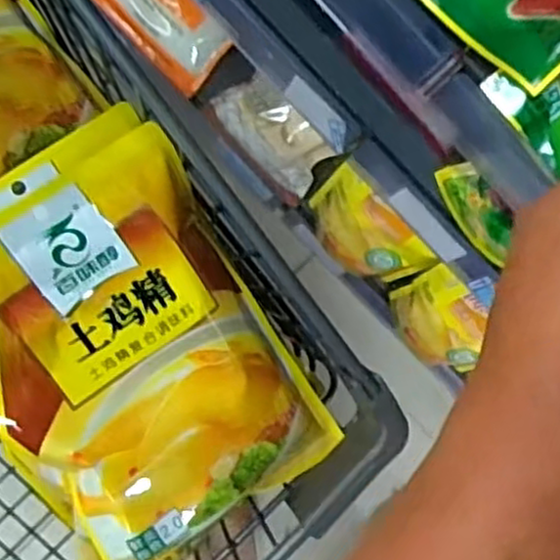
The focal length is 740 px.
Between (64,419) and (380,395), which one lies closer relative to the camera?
(64,419)

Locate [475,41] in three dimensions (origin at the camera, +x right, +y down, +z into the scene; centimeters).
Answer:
(10.9, -13.3, 41.9)

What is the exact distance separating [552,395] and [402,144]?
0.52 metres

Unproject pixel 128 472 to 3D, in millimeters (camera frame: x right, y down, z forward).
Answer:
(-74, 94, 359)

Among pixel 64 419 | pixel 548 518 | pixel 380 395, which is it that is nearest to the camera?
pixel 548 518

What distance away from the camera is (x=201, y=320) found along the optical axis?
382 millimetres

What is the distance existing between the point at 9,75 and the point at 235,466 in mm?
267

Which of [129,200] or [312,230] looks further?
[312,230]

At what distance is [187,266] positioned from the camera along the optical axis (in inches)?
14.83

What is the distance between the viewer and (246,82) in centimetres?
85.1

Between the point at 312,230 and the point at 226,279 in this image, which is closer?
the point at 226,279

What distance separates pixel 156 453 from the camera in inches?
14.43

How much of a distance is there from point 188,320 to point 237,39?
38.8cm

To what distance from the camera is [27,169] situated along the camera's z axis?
410mm

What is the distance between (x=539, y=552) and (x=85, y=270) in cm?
25.2

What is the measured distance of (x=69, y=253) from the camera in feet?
1.16

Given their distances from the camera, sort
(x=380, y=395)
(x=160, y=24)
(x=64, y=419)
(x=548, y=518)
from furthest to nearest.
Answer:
1. (x=160, y=24)
2. (x=380, y=395)
3. (x=64, y=419)
4. (x=548, y=518)

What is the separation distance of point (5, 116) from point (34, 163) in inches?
2.05

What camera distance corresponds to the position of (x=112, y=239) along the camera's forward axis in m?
0.36

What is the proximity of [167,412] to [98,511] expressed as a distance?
5.9 centimetres

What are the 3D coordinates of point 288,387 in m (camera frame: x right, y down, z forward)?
(0.005, 0.061, 0.418)

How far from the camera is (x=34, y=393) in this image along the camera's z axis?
1.159 ft

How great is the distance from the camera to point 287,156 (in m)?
0.86
